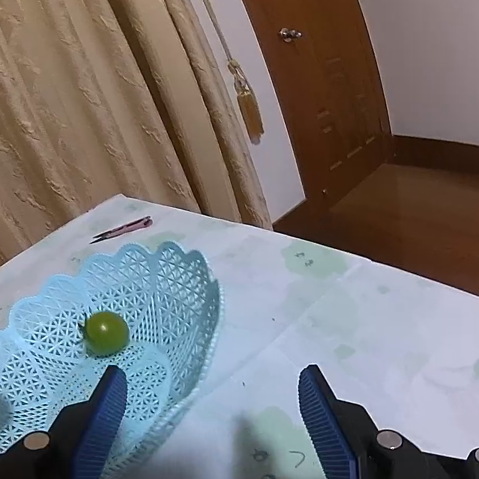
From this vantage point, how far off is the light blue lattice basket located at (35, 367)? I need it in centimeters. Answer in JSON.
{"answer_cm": 25.9}

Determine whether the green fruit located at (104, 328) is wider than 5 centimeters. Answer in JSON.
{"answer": false}

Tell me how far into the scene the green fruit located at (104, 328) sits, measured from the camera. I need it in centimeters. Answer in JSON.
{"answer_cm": 25.1}

